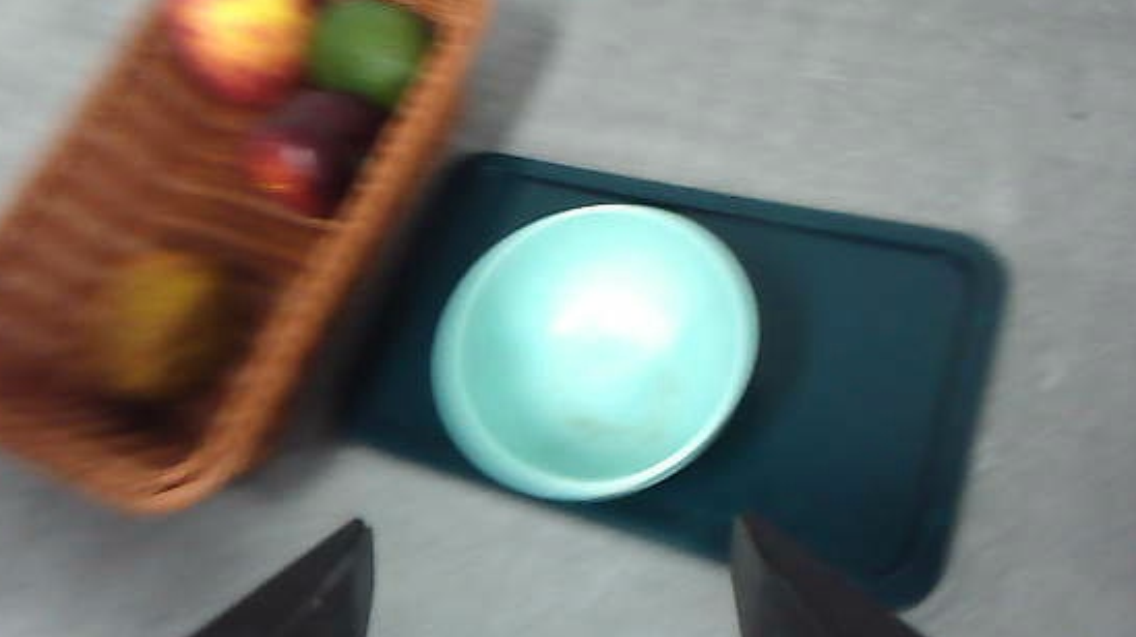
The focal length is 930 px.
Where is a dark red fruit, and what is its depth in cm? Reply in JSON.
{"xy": [301, 154], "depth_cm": 43.3}
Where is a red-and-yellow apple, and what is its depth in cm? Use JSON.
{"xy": [241, 23], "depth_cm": 47.7}
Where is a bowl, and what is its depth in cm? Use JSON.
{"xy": [596, 348], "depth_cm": 41.8}
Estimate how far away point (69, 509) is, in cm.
45.0
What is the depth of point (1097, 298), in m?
0.382
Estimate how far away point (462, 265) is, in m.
0.458
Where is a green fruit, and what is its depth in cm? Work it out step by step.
Pixel: (367, 48)
Endpoints: (353, 94), (383, 3)
Span in the image = √((383 - 353)² + (94 - 3)²) = 96 px
Actual span ≈ 4.8 cm
Distance = focal length × actual span / span in the image = 930 × 4.8 / 96 = 46.5 cm
